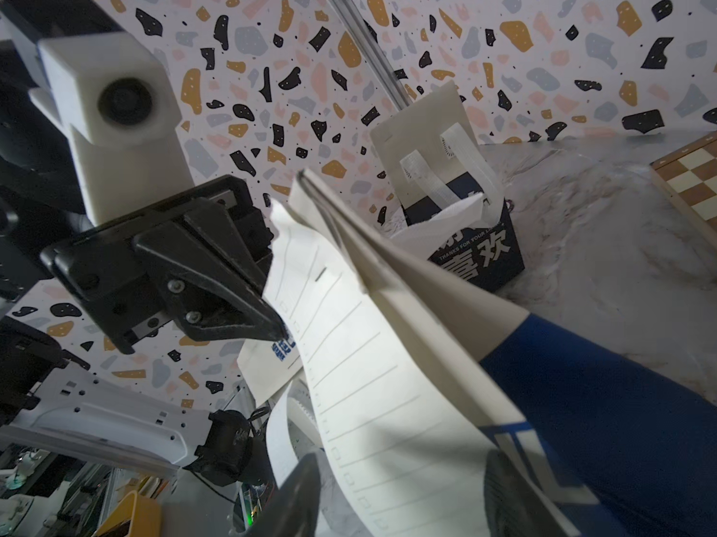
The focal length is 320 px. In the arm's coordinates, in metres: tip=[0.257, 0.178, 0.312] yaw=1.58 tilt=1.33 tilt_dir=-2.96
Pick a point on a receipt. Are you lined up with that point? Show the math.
Receipt: at (374, 398)
Where the gripper would land if lowered straight down: (413, 473)
Error right in the picture ≈ -0.006 m
Error up in the picture ≈ 0.018 m
Picture right, in the arm's axes = (cos(yaw), sin(yaw)) = (cos(1.58), sin(1.58)) = (-0.009, 1.000)
Picture up, in the arm's axes = (-sin(yaw), cos(yaw)) = (-1.000, -0.009)
Move = error right × picture right + error up × picture up = -0.006 × (-0.009, 1.000) + 0.018 × (-1.000, -0.009) = (-0.018, -0.006) m
Goal = tip + move = (0.257, 0.178) + (-0.018, -0.006) = (0.239, 0.172) m
Length of the move = √((-0.018)² + (-0.006)²) = 0.019 m
Lined up (within 0.02 m)? 0.019 < 0.02, so yes
